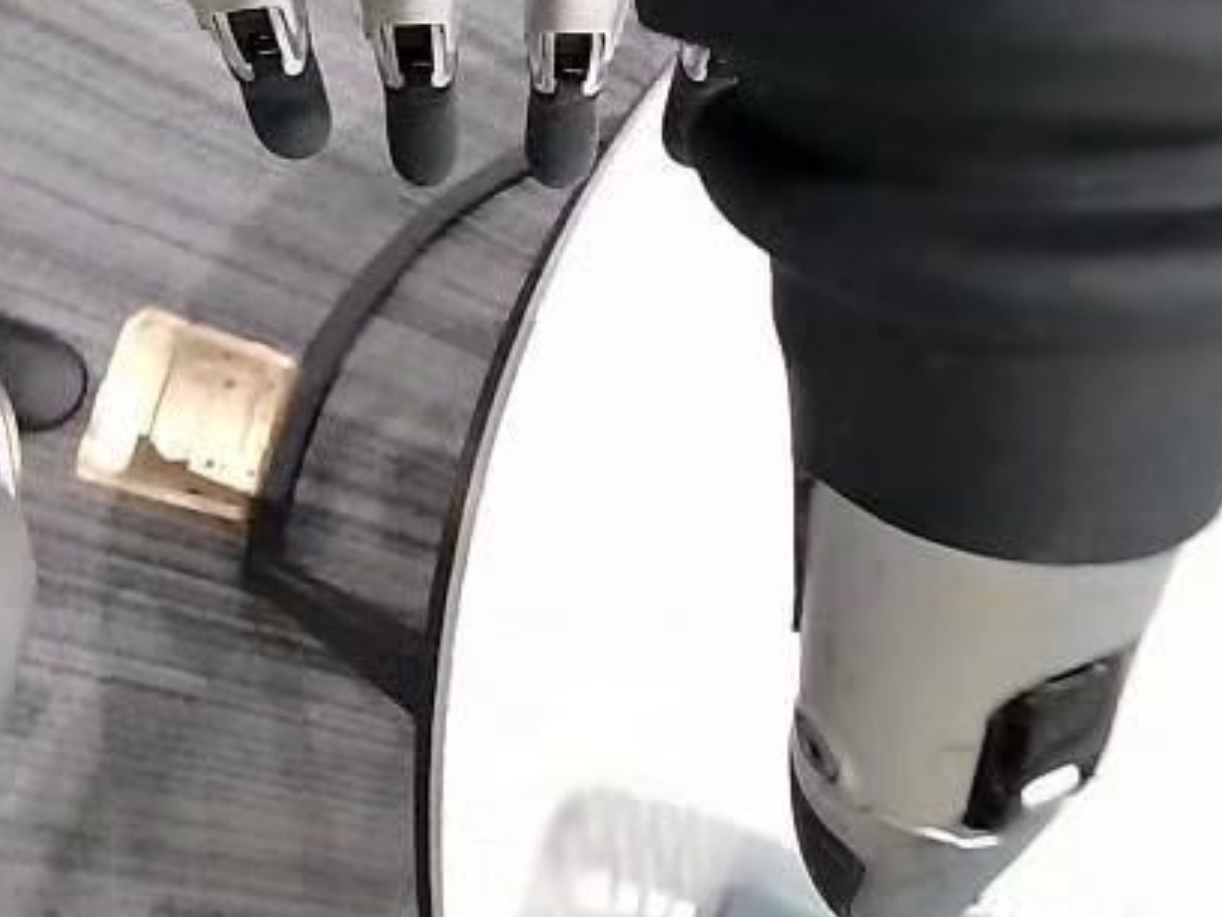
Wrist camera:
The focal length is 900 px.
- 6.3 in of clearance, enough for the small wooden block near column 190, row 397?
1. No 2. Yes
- 2. Yes
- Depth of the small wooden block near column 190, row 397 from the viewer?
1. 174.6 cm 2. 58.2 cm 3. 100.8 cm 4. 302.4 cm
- 2. 58.2 cm
